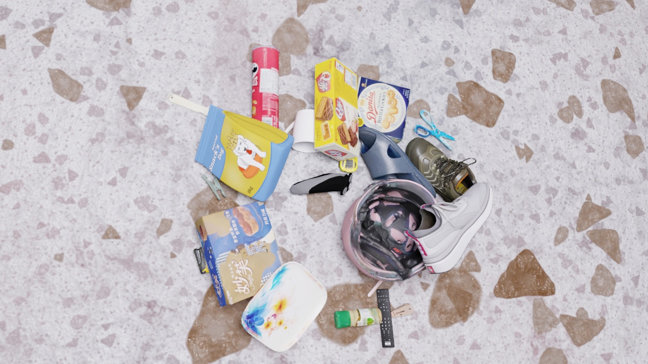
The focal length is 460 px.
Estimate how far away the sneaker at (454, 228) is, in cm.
105.1
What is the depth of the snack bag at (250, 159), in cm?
108.5
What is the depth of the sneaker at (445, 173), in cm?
116.8
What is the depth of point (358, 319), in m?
1.099
